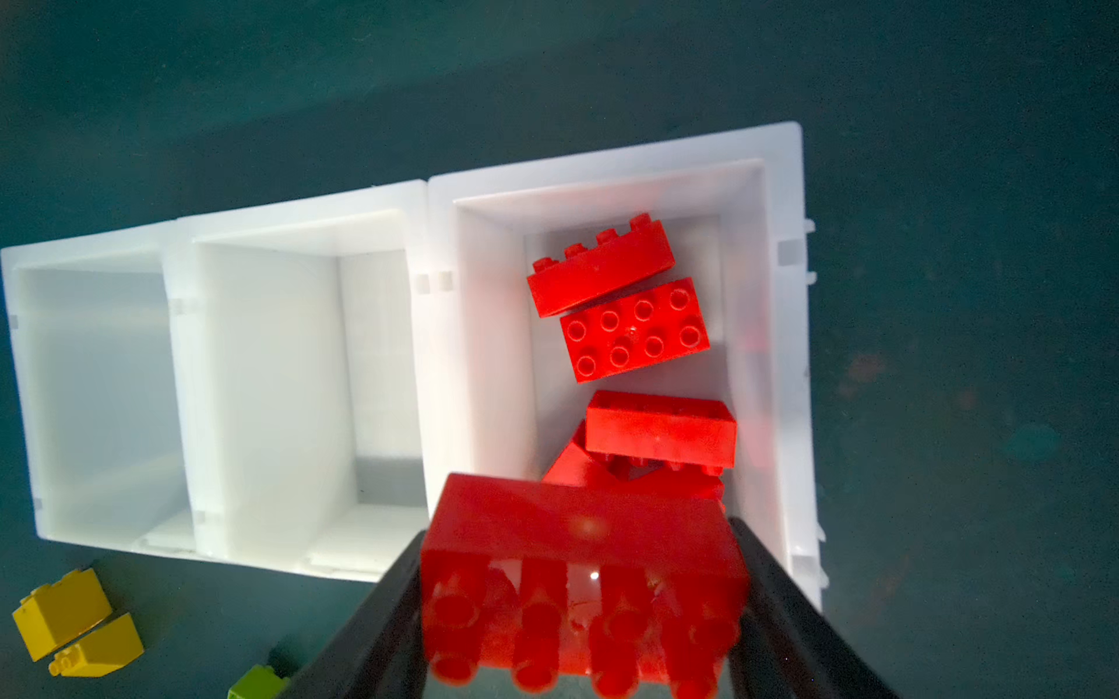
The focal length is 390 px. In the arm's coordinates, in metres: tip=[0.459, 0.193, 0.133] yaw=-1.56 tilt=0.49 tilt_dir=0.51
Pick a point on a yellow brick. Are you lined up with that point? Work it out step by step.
Yellow brick: pixel (111, 646)
Spot straight below the gripper: (557, 546)
Gap right in the picture ≈ -0.377 m
Gap up in the picture ≈ -0.188 m
Picture right, in the arm's axes = (cos(yaw), sin(yaw)) = (cos(-1.56), sin(-1.56)) = (0.011, -1.000)
Picture up, in the arm's axes = (-sin(yaw), cos(yaw)) = (1.000, 0.011)
Move = gap right * picture right + gap up * picture up = -0.377 * (0.011, -1.000) + (-0.188) * (1.000, 0.011) = (-0.192, 0.375) m
Target = tip + move = (0.459, 0.193) + (-0.192, 0.375) = (0.267, 0.568) m
Distance to move = sqrt((-0.192)^2 + 0.375^2) = 0.421 m
Lined up (within 0.02 m)? 0.421 >= 0.02, so no
